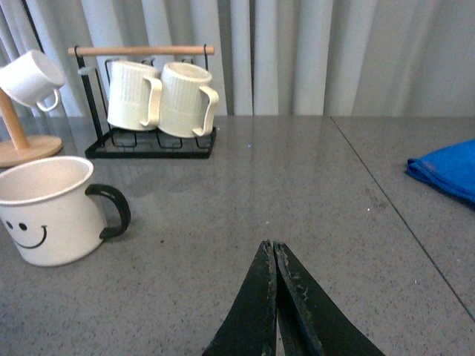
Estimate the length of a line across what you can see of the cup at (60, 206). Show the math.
Real size ≈ 12.0 cm
Endpoints: (35, 161), (88, 254)
Apparent size = sqrt((88 - 35)^2 + (254 - 161)^2) = 107 px
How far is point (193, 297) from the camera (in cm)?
27.2
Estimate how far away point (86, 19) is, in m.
0.655
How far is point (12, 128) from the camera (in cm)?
53.1
